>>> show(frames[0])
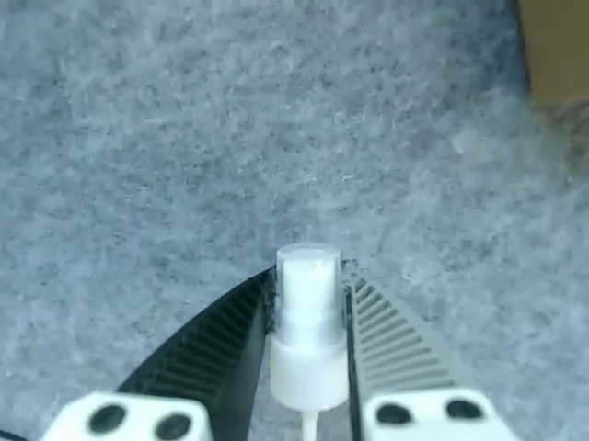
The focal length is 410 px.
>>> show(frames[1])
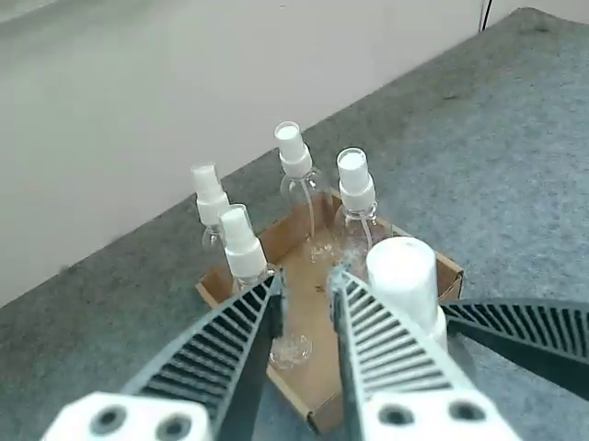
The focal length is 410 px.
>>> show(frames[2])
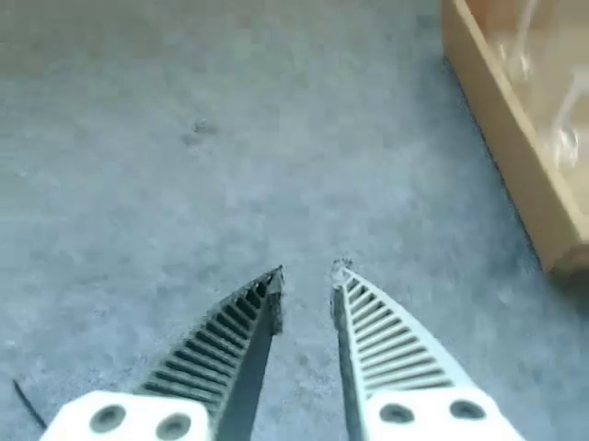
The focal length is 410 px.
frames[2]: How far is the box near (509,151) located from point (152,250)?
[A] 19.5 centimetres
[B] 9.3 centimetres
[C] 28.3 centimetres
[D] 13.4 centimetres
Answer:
[A] 19.5 centimetres
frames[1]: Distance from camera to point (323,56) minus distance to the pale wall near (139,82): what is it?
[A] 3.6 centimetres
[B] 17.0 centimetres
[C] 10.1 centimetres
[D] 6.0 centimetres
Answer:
[C] 10.1 centimetres
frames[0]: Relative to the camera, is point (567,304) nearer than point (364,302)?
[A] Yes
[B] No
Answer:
[B] No
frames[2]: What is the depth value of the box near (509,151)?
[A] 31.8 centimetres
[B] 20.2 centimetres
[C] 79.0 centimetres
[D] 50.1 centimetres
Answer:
[B] 20.2 centimetres
